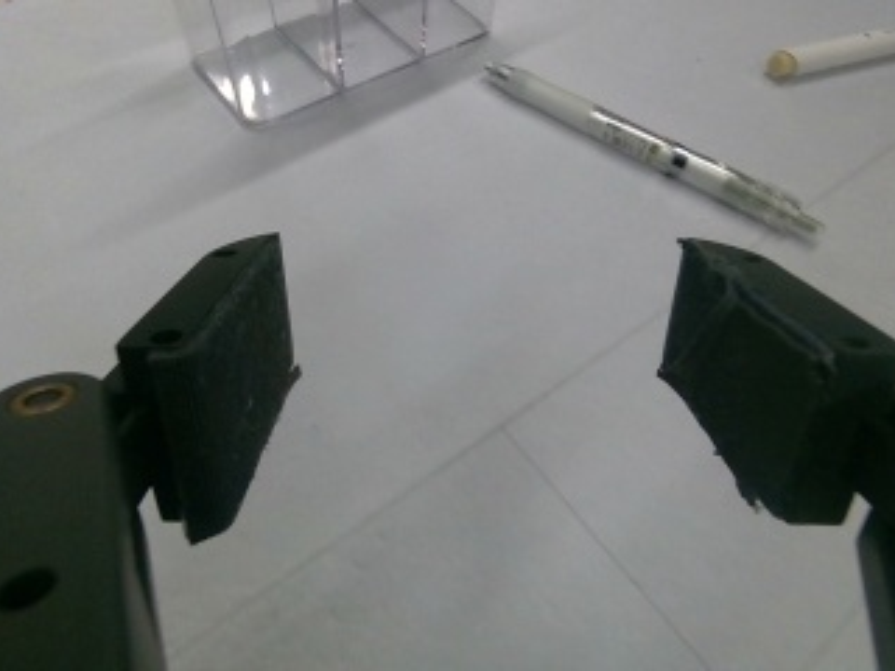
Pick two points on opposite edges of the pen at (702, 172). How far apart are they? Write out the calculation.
Physical size ≈ 14.4 cm
Opposite edges: (487, 67), (818, 229)
Size in the image = sqrt((818 - 487)^2 + (229 - 67)^2) = 369 px
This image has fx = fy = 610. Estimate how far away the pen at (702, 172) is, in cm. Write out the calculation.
Distance from the camera = focal length * physical size / size in the image = 610 * 14.4 / 369 = 23.8 cm
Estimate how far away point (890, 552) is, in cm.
7.0
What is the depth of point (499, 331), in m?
0.194
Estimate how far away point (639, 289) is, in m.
0.206
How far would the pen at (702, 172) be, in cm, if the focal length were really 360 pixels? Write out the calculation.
Distance from the camera = focal length * physical size / size in the image = 360 * 14.4 / 369 = 14.0 cm
